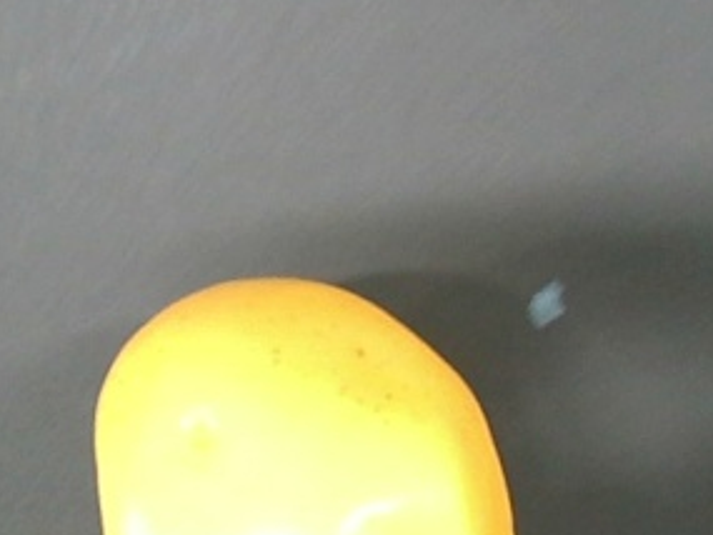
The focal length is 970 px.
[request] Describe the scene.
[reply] A smooth, rounded object that looks like a fruit, possibly a mango, sits on a plain surface and is cut off by the bottom edge of the photo. It has a few small dark specks and shiny highlights. A small pale mark is visible on the surface to its right.
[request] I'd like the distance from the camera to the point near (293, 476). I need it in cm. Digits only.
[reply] 12.6
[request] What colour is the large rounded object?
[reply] Yellow-orange
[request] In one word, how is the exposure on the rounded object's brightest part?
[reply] Overexposed
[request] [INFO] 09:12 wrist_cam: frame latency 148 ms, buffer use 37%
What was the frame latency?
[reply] 148 ms
